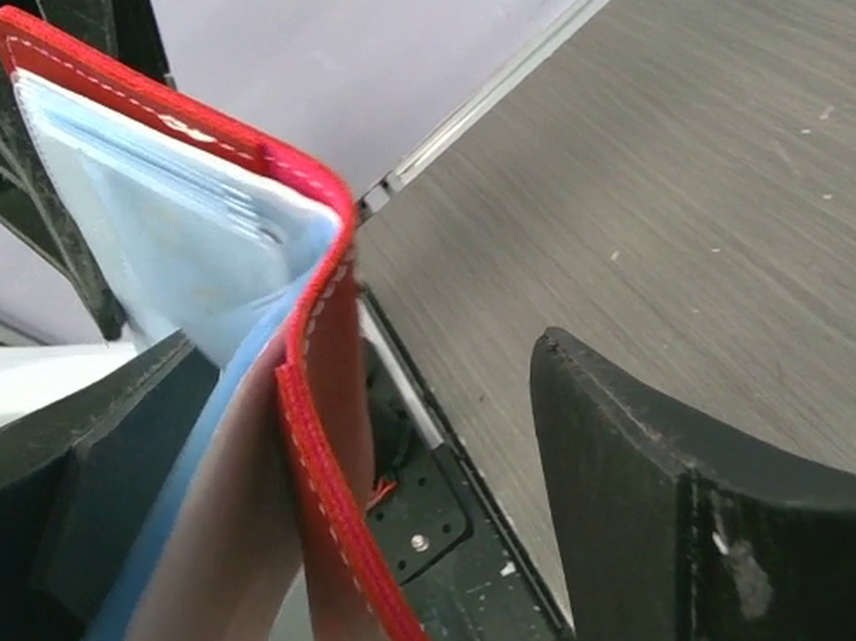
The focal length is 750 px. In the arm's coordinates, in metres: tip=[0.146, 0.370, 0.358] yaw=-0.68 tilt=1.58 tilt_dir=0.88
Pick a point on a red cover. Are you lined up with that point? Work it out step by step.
Red cover: pixel (364, 621)
Going straight down, the gripper lands at: (369, 344)
Offset right in the image ≈ 0.019 m
Offset up in the image ≈ -0.060 m
Image right, in the arm's axes = (cos(yaw), sin(yaw)) = (cos(-0.68), sin(-0.68)) = (0.778, -0.629)
Image up, in the arm's axes = (-sin(yaw), cos(yaw)) = (0.629, 0.778)
Move = offset right × image right + offset up × image up = 0.019 × (0.778, -0.629) + (-0.060) × (0.629, 0.778) = (-0.023, -0.059) m
New position = tip + move = (0.146, 0.370) + (-0.023, -0.059) = (0.123, 0.311) m
Distance to move = √((-0.023)² + (-0.059)²) = 0.063 m
Lined up (within 0.02 m)? 0.063 ≥ 0.02, so no
